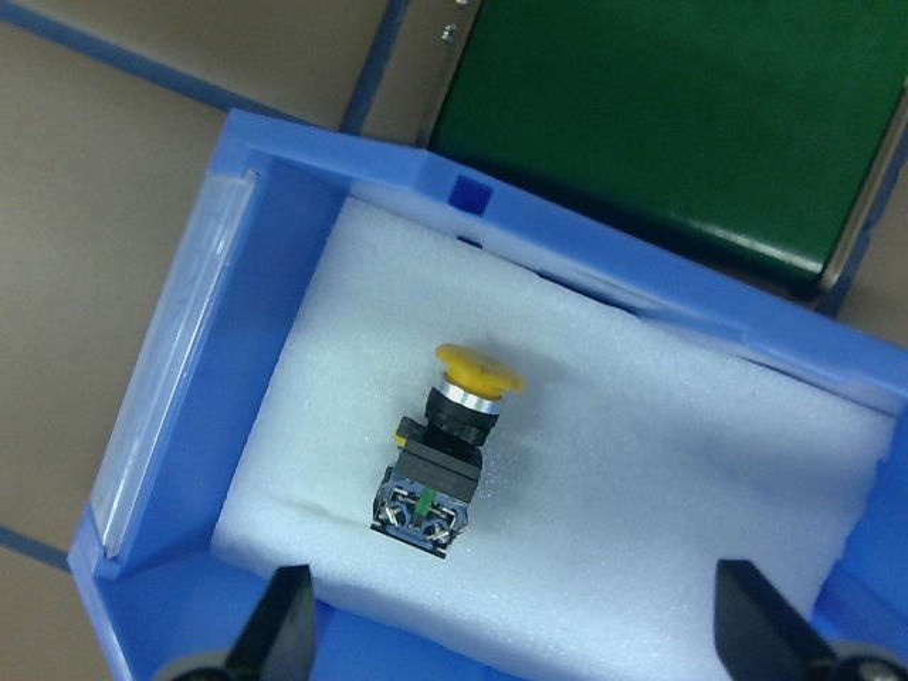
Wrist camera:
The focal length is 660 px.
Prompt: Estimate depth: the yellow-capped button seen at (474, 372). Give it in inches. Tell me briefly.
Response: About 10.3in from the camera.

Prompt: Would the tool's pointing direction hit within 2in of the yellow-capped button seen at (474, 372)?
Response: Yes.

